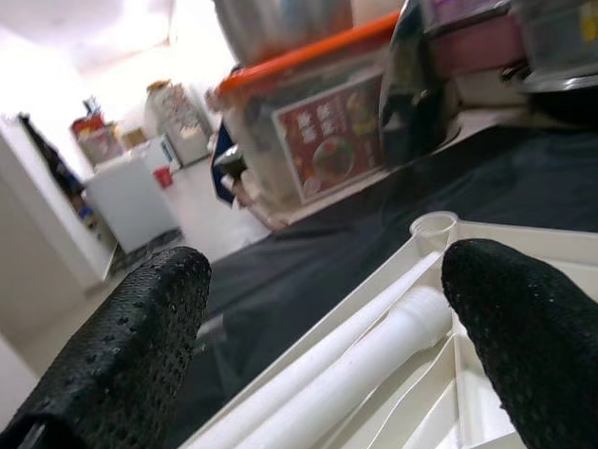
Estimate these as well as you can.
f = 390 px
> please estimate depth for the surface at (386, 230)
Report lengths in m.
0.564 meters or so.
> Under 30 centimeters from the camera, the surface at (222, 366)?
No
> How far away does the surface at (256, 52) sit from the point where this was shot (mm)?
Roughly 794 millimeters from the viewpoint.
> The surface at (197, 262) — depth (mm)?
96 millimeters from the camera.
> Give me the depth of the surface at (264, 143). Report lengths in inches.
It's 30.8 inches away.
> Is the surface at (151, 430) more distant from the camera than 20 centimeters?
No
